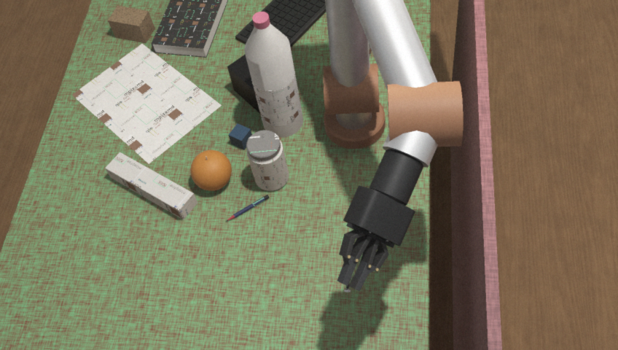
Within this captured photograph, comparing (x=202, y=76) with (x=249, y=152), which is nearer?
(x=249, y=152)

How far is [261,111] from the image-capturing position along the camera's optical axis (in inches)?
60.03

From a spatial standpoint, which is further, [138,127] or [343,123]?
[138,127]

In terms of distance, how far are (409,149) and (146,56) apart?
0.901 m

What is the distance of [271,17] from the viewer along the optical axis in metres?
1.757

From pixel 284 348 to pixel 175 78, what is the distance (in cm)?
71.3

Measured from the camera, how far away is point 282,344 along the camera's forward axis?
4.322 feet

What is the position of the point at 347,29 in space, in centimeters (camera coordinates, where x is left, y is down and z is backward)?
(-7.1, -26.6, -134.2)

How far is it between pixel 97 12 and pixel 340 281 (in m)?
1.123

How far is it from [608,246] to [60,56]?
1.941 meters

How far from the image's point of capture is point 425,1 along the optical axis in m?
1.755

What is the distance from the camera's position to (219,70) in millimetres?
1702

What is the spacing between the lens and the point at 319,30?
5.703ft

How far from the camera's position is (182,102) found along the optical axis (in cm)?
165.9

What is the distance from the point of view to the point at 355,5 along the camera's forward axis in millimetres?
1170

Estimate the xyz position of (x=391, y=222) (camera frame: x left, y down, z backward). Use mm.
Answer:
(-122, 70, -1078)

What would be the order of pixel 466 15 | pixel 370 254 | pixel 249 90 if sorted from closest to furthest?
pixel 370 254
pixel 249 90
pixel 466 15
